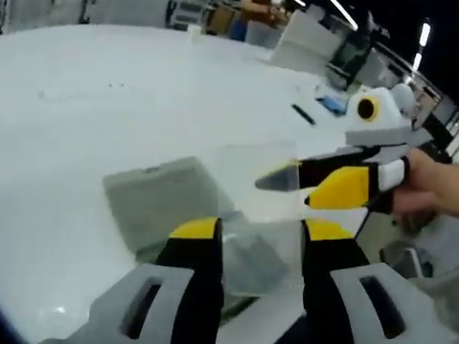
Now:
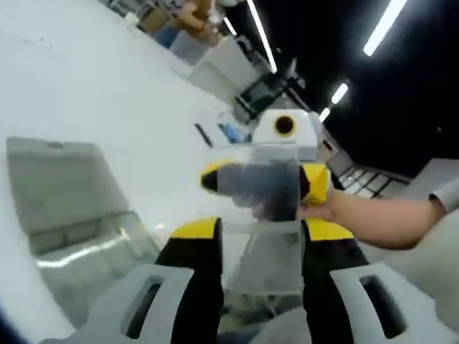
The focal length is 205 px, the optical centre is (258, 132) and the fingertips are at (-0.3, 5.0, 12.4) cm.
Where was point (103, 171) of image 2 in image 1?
[204, 178]
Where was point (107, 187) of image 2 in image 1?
[211, 192]
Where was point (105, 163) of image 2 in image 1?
[206, 170]
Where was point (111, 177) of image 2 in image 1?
[213, 182]
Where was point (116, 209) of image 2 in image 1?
[221, 211]
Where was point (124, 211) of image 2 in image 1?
[229, 212]
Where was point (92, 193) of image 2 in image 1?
[197, 201]
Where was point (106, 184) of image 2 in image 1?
[210, 190]
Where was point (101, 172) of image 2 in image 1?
[203, 180]
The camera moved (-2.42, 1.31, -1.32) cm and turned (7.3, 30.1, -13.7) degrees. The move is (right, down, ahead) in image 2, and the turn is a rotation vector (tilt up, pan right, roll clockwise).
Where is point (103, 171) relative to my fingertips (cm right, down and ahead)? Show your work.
Match in image 1: (204, 178)
Lens distortion: too large to triangulate
Depth by eye ≈ 23.0 cm
Right of the camera ≈ -22.8 cm
Down from the camera ≈ 5.6 cm
Offset = (right, down, depth) - fingertips = (-22.8, 5.6, 23.0) - (-0.3, 5.0, 12.4) = (-22.5, 0.6, 10.6) cm
Between the fingers? no
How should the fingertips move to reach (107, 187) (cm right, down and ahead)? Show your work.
Match in image 1: (211, 192)
Lens distortion: too large to triangulate
Depth by eye ≈ 22.2 cm
Right of the camera ≈ -21.3 cm
Down from the camera ≈ 7.7 cm
Offset = (right, down, depth) - fingertips = (-21.3, 7.7, 22.2) - (-0.3, 5.0, 12.4) = (-21.0, 2.7, 9.8) cm
Between the fingers? no
